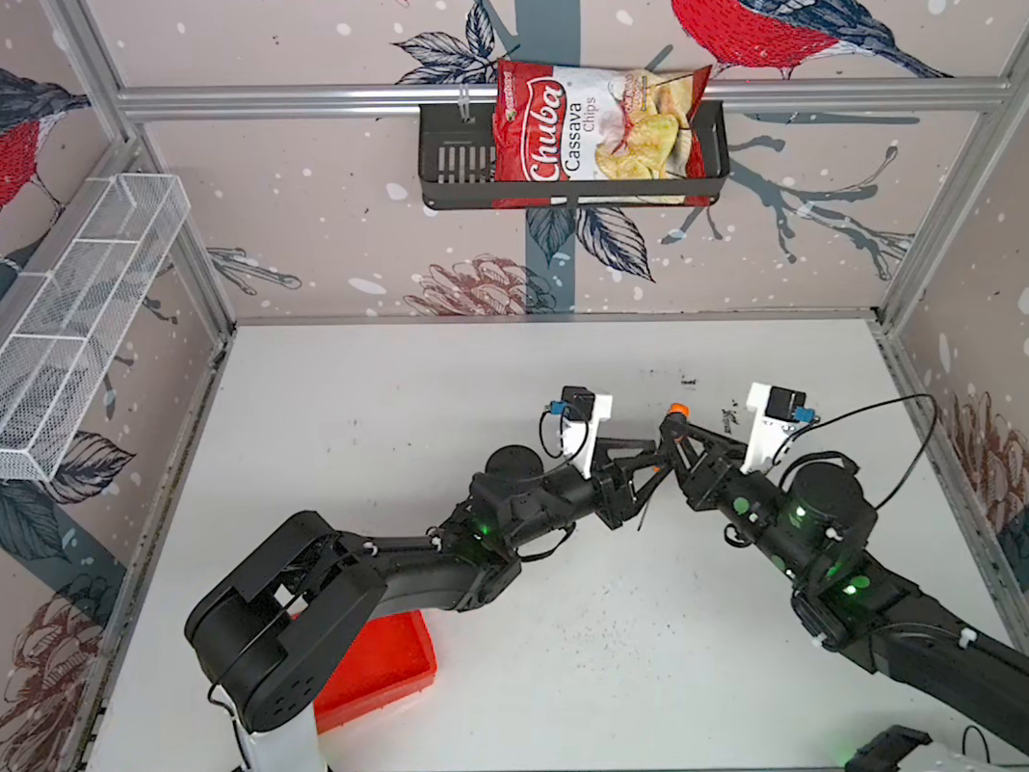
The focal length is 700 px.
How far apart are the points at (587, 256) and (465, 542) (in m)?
0.642
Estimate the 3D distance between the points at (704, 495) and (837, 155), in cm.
64.8
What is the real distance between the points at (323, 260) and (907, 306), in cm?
101.4
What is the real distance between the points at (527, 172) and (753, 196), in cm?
41.2
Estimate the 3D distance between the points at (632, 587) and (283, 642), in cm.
54.8
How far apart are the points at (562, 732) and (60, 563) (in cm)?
64.6
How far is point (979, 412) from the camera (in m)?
1.041
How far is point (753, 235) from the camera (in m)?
1.165
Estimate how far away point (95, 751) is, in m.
0.804
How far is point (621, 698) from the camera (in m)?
0.836
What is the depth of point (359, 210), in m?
1.116
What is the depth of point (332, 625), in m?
0.475
